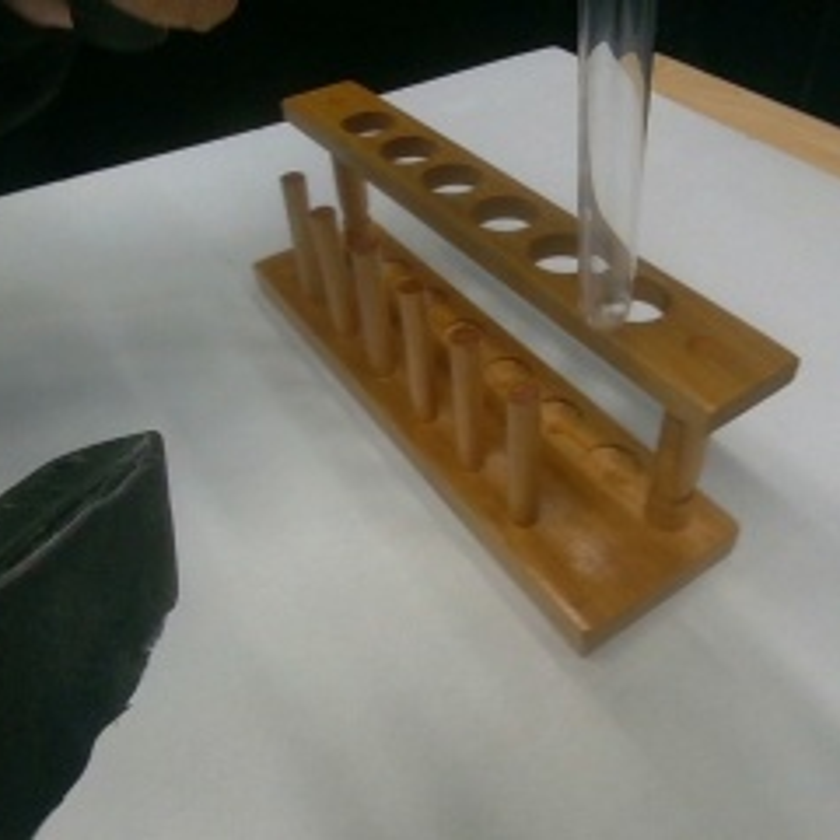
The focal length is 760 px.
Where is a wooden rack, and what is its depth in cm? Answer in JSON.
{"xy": [516, 358], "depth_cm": 31.0}
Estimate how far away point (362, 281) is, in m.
0.273
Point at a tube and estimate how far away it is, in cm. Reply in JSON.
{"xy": [610, 159], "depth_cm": 15.2}
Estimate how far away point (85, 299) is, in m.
0.374
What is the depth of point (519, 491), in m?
0.239
